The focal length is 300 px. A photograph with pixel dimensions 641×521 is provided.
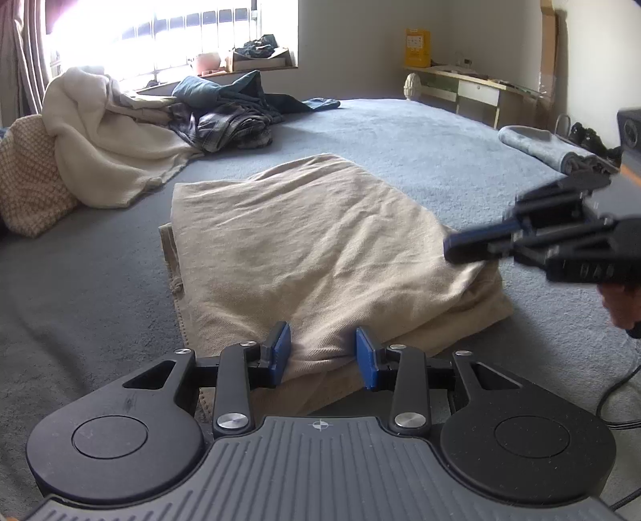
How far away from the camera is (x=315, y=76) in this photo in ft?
5.206

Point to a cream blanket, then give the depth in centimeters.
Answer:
(100, 132), 42.0 centimeters

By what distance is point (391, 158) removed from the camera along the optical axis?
0.475 metres

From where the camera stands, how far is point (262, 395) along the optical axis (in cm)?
13.8

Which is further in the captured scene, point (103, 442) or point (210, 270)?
point (210, 270)

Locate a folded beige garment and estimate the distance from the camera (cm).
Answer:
(321, 249), 21.3 cm

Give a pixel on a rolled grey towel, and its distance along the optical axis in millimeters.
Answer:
(537, 146), 559 millimeters

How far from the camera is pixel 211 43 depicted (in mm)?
1739

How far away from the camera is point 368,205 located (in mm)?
261

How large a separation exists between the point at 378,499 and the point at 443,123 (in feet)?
3.065

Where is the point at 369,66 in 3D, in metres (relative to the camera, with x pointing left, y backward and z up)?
(-0.315, -1.643, 1.299)

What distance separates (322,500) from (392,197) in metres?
0.267

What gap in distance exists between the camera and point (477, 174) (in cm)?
44.1

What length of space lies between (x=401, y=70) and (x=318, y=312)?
212.7 cm

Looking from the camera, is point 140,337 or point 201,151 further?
point 201,151

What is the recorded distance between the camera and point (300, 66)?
152.4 cm

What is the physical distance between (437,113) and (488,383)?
43.74 inches

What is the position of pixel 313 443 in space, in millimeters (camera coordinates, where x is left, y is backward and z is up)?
(2, -53, -36)

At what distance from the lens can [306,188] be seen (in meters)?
0.277

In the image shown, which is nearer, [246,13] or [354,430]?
[354,430]
